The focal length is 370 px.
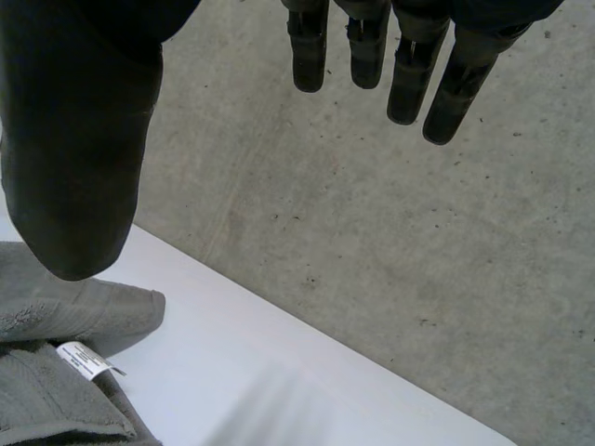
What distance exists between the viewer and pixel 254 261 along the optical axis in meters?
0.701

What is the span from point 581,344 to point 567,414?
117 millimetres

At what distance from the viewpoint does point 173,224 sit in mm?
742

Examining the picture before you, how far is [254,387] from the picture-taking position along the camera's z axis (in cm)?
48.2

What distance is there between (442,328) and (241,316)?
1.114ft

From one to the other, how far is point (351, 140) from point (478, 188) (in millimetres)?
221

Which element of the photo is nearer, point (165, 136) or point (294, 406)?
point (294, 406)

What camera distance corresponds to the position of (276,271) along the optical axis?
691 millimetres

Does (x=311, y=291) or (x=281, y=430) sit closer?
(x=281, y=430)

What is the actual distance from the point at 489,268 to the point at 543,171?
0.563 ft

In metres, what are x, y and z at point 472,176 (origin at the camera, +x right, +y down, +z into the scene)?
(0.289, -0.071, 0.590)

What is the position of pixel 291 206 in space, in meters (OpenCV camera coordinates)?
(-0.005, -0.024, 0.675)

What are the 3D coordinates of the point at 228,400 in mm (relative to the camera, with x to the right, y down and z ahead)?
(-80, 221, 444)

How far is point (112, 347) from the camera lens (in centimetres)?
44.5

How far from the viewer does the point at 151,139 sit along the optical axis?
747 millimetres

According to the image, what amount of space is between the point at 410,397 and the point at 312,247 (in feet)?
0.969

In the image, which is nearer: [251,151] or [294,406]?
[294,406]

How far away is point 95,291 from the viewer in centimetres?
39.7

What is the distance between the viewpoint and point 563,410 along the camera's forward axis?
57.4 centimetres

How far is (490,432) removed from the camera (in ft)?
1.947

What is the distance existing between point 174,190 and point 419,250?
482mm
